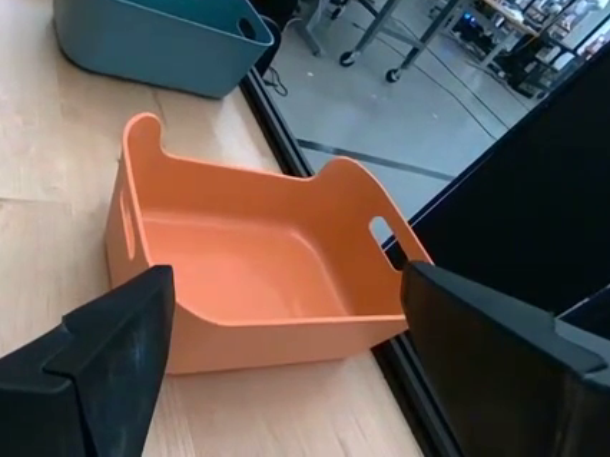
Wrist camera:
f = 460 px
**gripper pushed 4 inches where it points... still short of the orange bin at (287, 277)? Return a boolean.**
True

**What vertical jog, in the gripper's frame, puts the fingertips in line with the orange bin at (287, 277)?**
Down by 4.8 inches

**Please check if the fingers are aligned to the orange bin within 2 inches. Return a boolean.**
False

